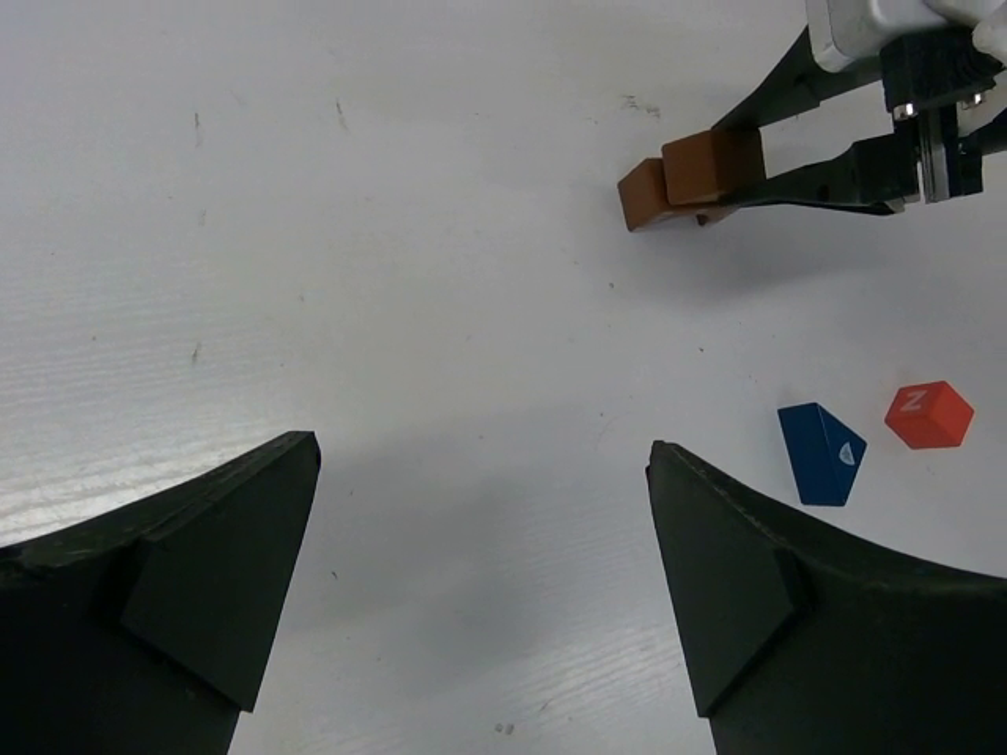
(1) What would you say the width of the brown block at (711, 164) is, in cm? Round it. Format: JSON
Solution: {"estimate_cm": 3}
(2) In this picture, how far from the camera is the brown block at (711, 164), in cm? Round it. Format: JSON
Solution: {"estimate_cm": 29}
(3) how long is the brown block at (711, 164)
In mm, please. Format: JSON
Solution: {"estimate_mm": 48}
